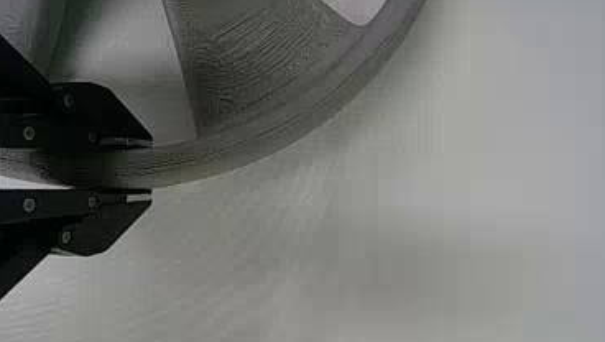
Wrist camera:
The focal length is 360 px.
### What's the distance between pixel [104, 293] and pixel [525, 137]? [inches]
Roughly 9.9 inches.

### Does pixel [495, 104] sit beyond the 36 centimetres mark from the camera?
no

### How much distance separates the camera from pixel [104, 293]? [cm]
It's about 17.6 centimetres away.

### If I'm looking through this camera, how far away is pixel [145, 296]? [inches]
About 7.1 inches.

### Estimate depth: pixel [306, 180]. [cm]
19.4 centimetres, roughly.

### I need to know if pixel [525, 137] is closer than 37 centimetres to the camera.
yes

